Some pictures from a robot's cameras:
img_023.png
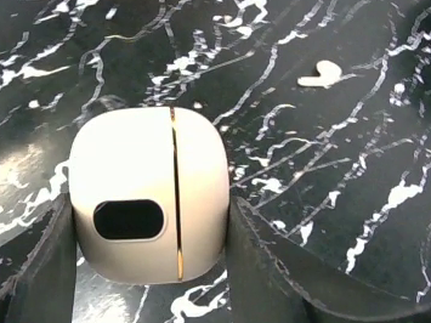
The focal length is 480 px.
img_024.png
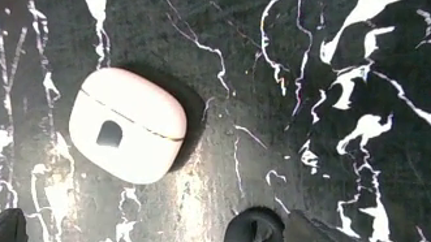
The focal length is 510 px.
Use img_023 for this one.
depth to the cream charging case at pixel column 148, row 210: 13 cm
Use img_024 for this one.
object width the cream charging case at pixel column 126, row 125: 5 cm
